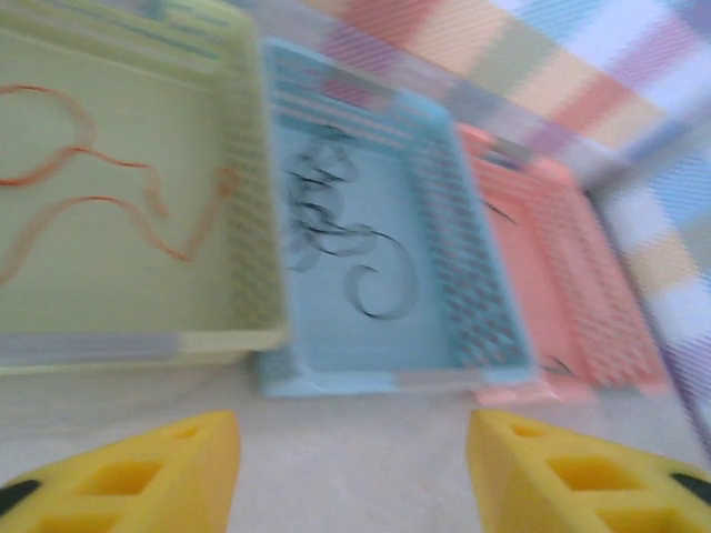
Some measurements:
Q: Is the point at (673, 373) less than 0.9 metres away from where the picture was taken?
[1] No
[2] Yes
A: 2
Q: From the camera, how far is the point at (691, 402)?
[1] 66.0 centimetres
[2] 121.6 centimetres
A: 1
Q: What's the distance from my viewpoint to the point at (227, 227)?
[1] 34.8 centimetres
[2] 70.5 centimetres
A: 1
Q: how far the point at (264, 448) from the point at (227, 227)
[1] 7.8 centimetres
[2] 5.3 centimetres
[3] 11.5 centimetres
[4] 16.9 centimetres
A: 4
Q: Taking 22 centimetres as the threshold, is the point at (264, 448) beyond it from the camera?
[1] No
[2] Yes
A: 2
